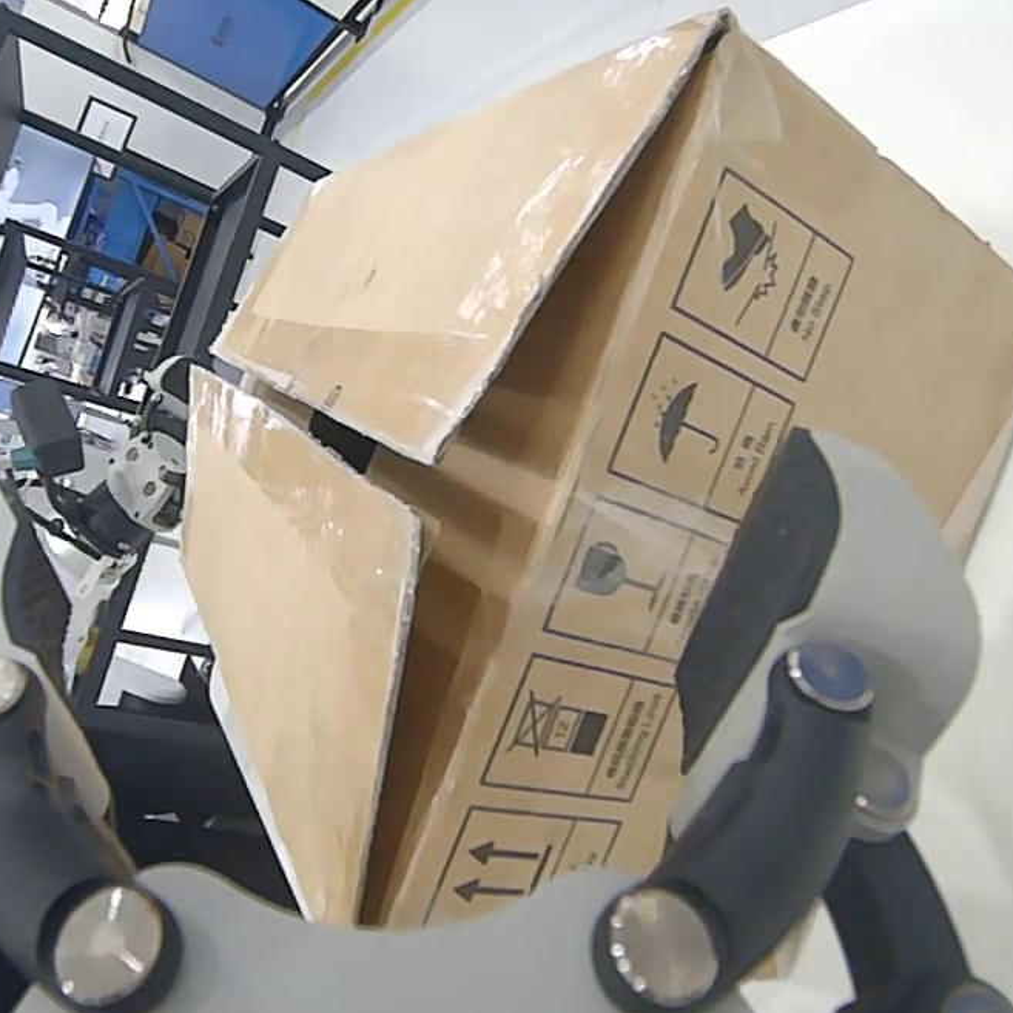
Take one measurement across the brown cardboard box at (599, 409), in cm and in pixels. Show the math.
Physical span ~ 26.0 cm
Edge pixels: (244, 766), (866, 141)
Span in the image = sqrt((866 - 244)**2 + (766 - 141)**2) = 882 px
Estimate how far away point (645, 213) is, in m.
0.163
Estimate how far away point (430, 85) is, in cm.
277.8
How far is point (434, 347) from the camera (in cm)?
18.1
